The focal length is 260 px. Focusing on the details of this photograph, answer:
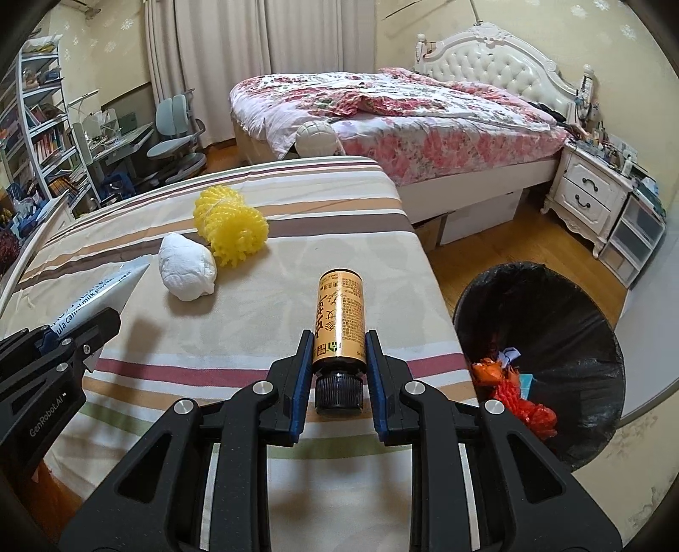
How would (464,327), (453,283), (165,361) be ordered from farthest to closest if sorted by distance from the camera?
(453,283) → (464,327) → (165,361)

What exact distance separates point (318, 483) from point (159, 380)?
4.72 inches

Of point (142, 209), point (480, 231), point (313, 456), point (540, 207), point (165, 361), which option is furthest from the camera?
point (540, 207)

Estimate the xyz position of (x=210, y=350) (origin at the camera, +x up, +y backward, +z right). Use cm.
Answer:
(-5.1, -15.3, -8.6)

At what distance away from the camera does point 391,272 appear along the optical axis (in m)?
0.199

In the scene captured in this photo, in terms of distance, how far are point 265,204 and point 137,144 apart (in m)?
2.093

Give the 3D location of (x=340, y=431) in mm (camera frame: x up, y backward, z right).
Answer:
(-83, -121, 0)

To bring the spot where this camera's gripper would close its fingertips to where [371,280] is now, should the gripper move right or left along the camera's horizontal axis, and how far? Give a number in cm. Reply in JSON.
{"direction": "right", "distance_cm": 2.2}

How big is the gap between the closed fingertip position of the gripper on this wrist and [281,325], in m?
0.055

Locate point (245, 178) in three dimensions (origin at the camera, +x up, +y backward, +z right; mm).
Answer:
(132, -329, -132)

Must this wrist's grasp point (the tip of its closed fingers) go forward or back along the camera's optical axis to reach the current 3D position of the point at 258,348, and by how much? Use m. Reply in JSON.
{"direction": "forward", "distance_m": 0.026}

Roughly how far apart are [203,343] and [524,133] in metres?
1.326

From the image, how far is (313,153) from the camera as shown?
1.692ft

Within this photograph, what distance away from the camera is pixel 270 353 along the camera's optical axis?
0.503 feet

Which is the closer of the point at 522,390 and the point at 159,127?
the point at 522,390

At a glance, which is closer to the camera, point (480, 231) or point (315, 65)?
point (480, 231)

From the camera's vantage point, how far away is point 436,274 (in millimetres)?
1048

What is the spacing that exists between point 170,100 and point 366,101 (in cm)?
217.5

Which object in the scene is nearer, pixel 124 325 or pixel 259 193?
pixel 124 325

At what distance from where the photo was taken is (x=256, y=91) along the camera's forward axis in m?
1.280

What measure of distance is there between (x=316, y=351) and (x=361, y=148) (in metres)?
0.604

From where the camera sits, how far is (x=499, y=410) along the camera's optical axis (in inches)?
2.45

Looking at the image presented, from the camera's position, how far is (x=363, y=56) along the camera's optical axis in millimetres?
2296

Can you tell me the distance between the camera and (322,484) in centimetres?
10.0

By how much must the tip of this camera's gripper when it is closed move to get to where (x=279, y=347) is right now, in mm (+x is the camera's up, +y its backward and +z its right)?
(-9, -26, -39)

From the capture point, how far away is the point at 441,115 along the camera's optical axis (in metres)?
0.685

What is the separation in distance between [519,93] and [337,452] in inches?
94.24
